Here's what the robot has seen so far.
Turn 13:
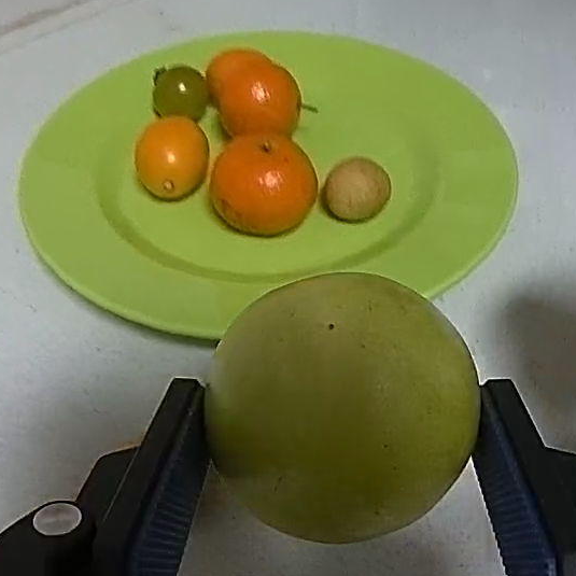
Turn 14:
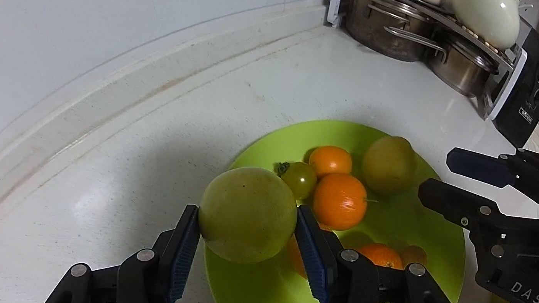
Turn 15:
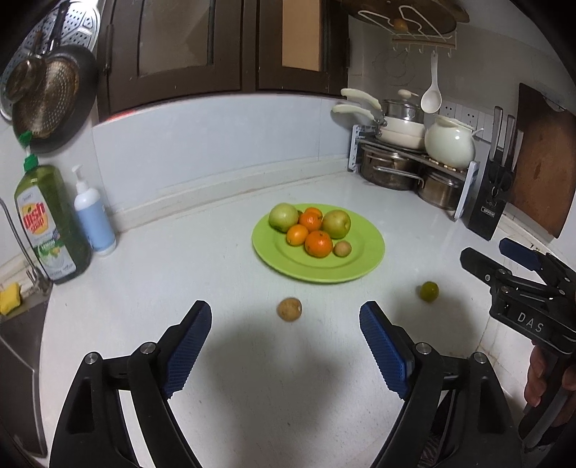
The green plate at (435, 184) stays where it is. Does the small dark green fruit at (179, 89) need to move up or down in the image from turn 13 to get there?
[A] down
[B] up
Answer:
[A] down
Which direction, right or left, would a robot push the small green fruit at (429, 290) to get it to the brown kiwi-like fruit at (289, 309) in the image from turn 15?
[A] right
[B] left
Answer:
[B] left
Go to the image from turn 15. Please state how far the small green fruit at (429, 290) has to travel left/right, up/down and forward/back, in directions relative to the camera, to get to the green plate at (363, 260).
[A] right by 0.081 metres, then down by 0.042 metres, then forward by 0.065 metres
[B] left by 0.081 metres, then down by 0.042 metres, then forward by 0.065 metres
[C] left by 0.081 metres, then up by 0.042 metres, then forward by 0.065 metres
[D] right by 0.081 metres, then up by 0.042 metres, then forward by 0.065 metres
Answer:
[C] left by 0.081 metres, then up by 0.042 metres, then forward by 0.065 metres
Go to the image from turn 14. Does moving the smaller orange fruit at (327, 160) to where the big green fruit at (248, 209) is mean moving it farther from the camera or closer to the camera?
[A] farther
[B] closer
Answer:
[B] closer
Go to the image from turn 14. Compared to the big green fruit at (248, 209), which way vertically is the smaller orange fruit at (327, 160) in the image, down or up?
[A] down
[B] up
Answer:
[B] up
